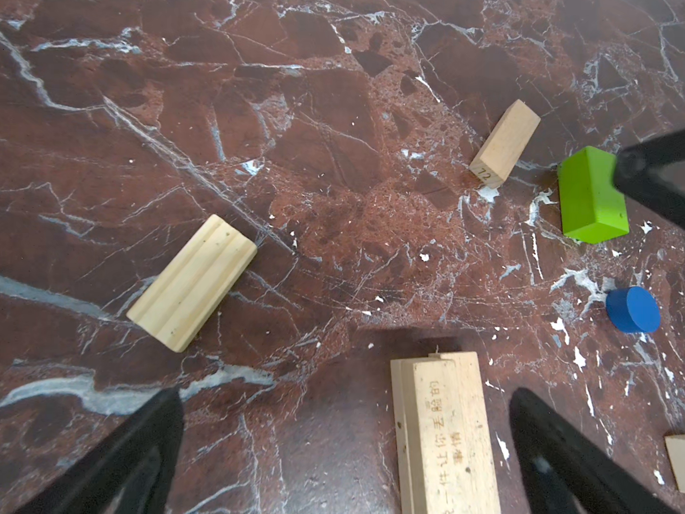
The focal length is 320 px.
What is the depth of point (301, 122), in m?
0.221
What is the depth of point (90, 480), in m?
0.063
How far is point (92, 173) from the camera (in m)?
0.178
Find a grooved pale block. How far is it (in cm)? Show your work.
Position in the image: (180, 301)
Edges: (169, 264), (219, 302)
Apparent span = √((219 - 169)² + (302 - 264)²) = 63 px
Real span ≈ 3.1 cm
Depth = focal length · real span / apparent span = 320 · 3.1 / 63 = 15.7 cm
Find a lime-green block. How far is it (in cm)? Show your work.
Position in the image: (592, 203)
Edges: (583, 148), (598, 242)
Apparent span = √((598 - 583)² + (242 - 148)²) = 95 px
Real span ≈ 6.9 cm
Depth = focal length · real span / apparent span = 320 · 6.9 / 95 = 23.2 cm
